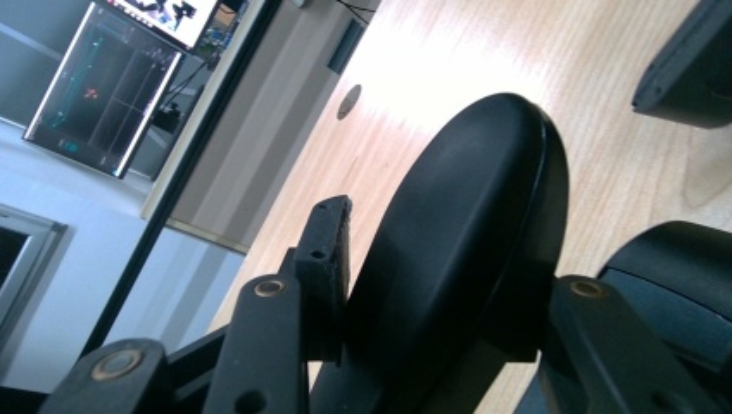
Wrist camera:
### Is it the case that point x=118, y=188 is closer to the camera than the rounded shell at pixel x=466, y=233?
Nope.

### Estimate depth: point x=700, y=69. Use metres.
0.104 metres.

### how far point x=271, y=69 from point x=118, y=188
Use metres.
0.788 metres.

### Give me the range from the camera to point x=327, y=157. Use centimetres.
44.4 centimetres.

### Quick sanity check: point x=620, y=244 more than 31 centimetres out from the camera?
Nope.

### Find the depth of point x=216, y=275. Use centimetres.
143.6 centimetres.

